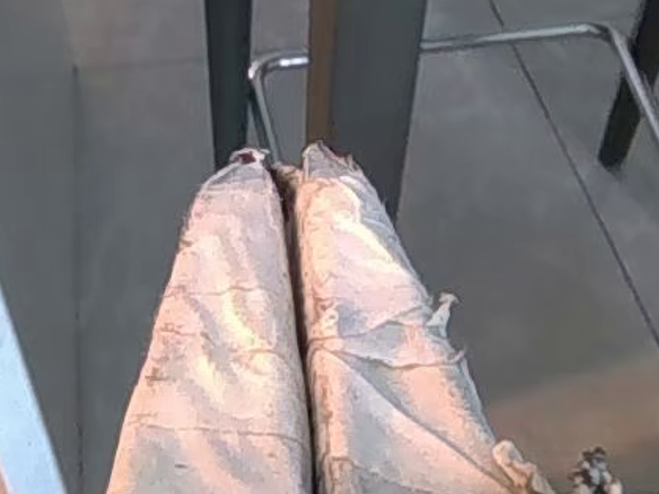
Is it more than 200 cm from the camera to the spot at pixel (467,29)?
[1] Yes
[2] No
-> [2] No
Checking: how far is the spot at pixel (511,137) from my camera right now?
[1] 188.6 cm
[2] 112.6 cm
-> [2] 112.6 cm
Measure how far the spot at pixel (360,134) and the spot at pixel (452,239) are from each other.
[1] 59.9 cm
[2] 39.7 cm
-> [1] 59.9 cm
